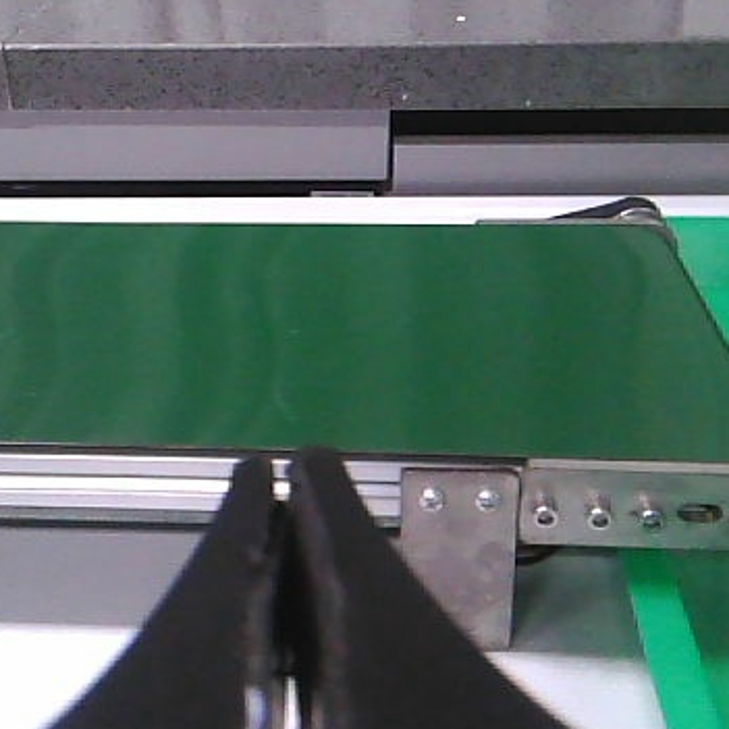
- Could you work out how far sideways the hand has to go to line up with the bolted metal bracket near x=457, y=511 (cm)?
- right 4.7 centimeters
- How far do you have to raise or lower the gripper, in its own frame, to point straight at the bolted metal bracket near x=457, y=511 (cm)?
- down 10.1 centimeters
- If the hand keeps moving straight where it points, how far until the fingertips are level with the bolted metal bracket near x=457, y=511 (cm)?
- ~15.1 centimeters
